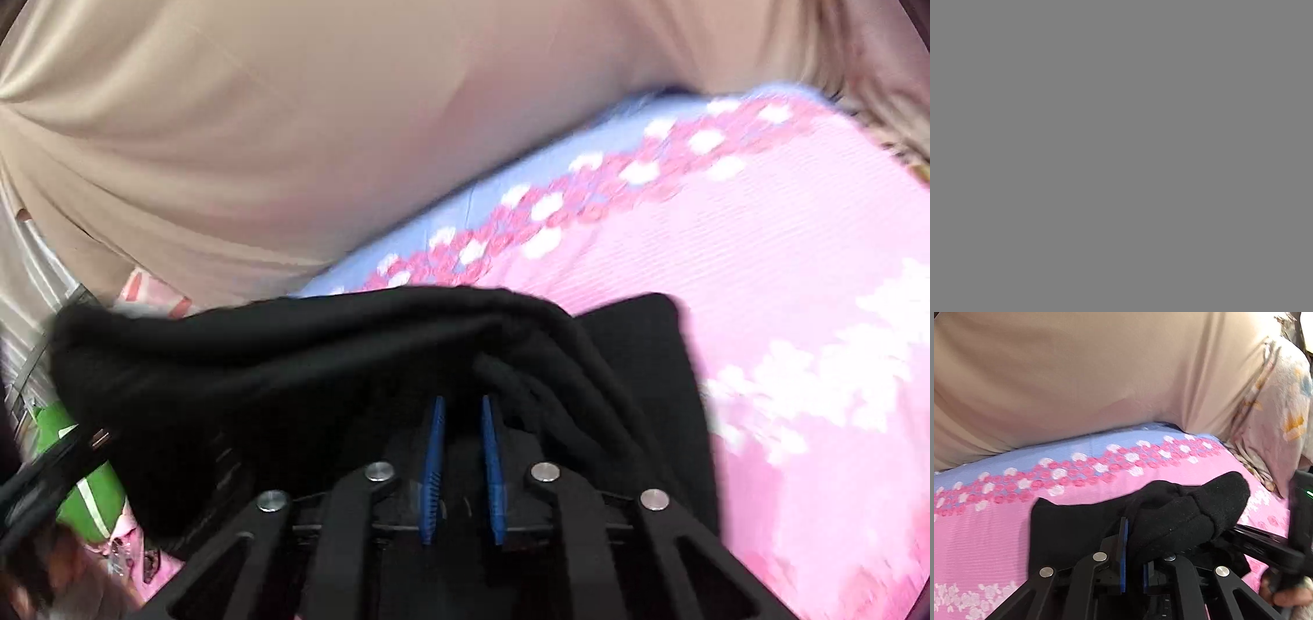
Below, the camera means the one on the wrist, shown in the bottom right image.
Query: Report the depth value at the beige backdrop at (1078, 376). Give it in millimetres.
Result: 339
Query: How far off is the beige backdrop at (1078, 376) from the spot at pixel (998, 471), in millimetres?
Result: 324
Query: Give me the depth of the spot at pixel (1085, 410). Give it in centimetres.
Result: 41.9
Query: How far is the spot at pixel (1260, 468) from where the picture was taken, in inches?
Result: 20.0
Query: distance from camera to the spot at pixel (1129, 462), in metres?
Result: 0.452
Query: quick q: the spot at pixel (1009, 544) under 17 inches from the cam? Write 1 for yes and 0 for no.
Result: 1
